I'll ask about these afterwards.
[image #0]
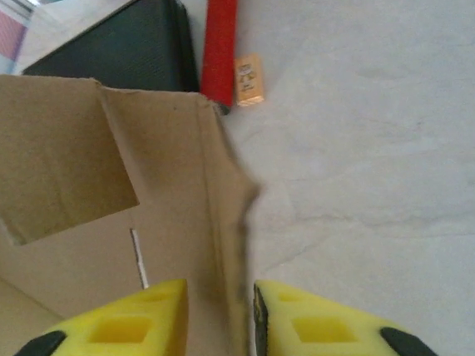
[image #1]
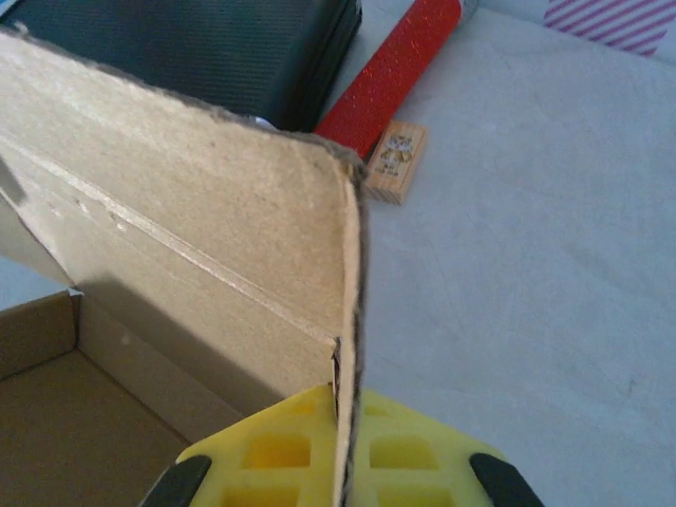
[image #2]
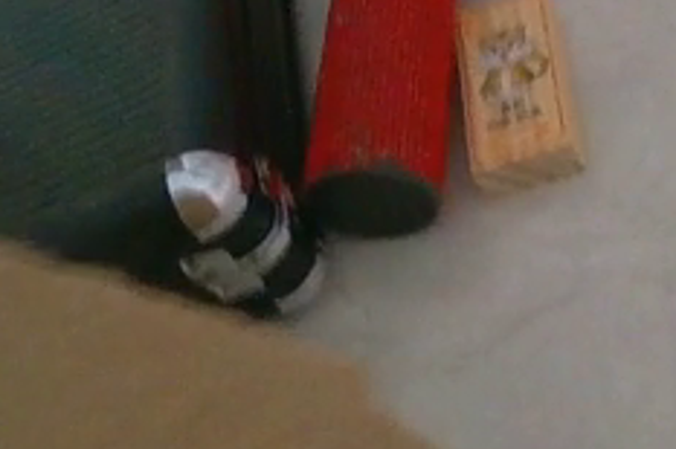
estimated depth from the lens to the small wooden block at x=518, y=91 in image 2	12.5in
